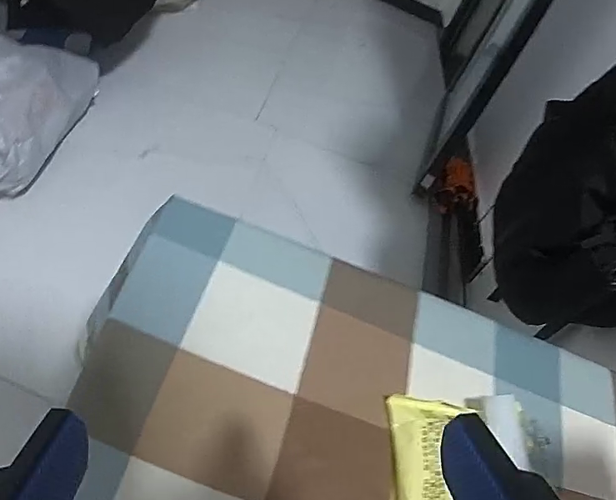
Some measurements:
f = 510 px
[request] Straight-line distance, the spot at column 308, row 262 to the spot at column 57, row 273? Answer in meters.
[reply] ~0.56 m
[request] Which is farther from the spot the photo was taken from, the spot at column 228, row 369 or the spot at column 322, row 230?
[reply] the spot at column 322, row 230
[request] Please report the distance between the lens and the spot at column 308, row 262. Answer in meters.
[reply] ~0.32 m
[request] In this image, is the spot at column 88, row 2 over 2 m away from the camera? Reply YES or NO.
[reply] NO
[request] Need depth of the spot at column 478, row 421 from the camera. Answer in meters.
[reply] ~0.11 m
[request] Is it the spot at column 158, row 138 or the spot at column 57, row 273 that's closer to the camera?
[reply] the spot at column 57, row 273
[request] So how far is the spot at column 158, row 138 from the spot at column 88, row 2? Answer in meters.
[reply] ~0.32 m
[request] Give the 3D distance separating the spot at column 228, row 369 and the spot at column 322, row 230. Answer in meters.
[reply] ~0.76 m
